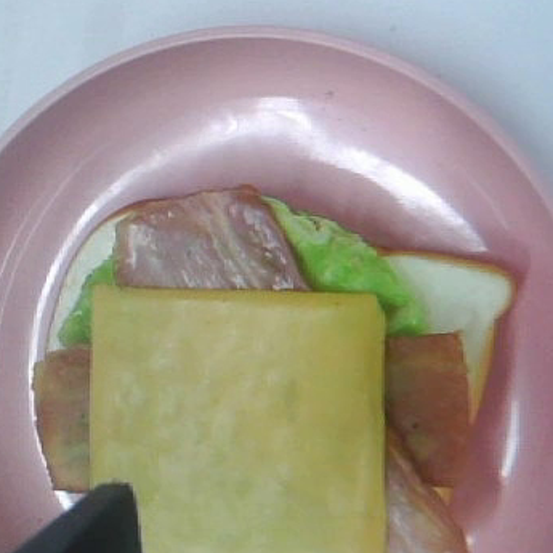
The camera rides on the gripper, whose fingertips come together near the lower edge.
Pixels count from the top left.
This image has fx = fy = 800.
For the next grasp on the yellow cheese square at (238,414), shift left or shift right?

left

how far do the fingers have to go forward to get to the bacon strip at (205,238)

about 11.5 centimetres

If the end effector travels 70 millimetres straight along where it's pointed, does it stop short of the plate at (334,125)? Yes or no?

yes

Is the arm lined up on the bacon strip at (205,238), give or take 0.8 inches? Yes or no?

no

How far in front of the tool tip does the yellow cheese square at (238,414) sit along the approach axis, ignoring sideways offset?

about 9.4 centimetres

